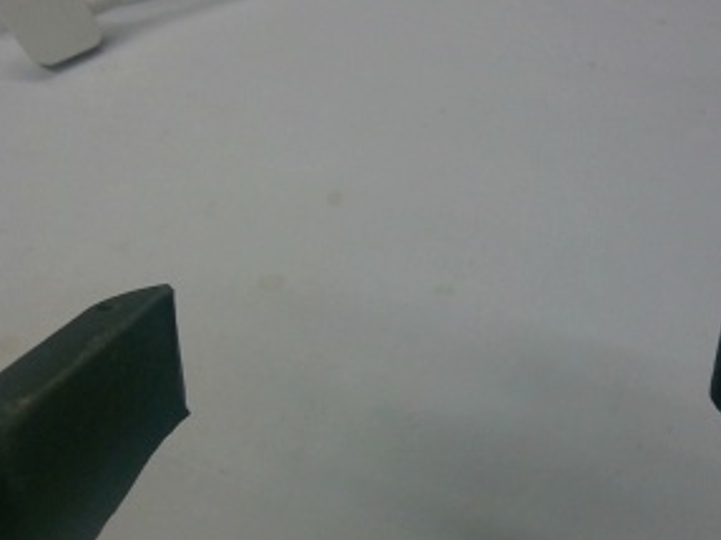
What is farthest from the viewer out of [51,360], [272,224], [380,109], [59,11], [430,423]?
[59,11]

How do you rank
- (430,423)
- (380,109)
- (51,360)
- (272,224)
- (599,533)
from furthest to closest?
(380,109)
(272,224)
(430,423)
(599,533)
(51,360)

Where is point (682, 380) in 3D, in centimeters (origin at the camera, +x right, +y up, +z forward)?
(9.4, -3.2, 15.3)

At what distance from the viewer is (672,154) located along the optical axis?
206 millimetres

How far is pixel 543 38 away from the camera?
0.26 metres

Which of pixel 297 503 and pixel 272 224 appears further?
pixel 272 224

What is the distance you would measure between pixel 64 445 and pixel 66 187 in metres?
0.20

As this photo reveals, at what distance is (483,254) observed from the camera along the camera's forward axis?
0.19 meters

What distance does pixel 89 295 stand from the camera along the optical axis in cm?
19.8

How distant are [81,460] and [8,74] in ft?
0.98

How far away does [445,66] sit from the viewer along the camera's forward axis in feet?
0.84

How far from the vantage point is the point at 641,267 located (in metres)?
0.18

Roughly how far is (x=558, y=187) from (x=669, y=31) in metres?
0.12

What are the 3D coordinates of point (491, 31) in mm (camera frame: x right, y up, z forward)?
(66, 120, 269)

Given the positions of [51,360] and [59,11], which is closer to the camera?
[51,360]

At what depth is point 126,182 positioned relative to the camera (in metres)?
0.23

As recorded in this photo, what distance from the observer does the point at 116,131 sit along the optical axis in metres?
0.25

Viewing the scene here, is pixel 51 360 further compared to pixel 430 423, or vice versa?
pixel 430 423

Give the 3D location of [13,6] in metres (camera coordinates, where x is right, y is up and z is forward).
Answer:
(-0.161, 0.123, 0.263)

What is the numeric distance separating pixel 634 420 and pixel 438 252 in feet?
0.27

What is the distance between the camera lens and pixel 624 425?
0.15 meters

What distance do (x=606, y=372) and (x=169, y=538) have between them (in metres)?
0.13
